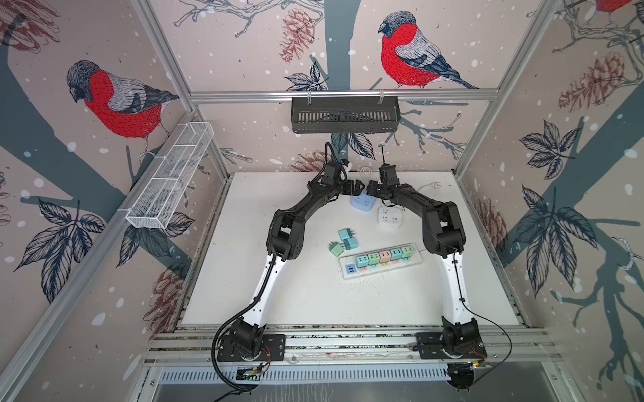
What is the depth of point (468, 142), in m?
1.131
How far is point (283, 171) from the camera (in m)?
1.268
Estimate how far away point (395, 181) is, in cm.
90.7
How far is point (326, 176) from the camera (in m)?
0.908
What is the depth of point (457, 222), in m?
0.655
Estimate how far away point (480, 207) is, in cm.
109.9
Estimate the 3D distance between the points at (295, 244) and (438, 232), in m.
0.387
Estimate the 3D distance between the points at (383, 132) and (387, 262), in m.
0.578
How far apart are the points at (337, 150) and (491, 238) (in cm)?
77.3
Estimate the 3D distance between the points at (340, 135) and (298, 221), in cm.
58.2
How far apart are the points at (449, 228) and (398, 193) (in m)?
0.205
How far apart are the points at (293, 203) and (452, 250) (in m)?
0.689
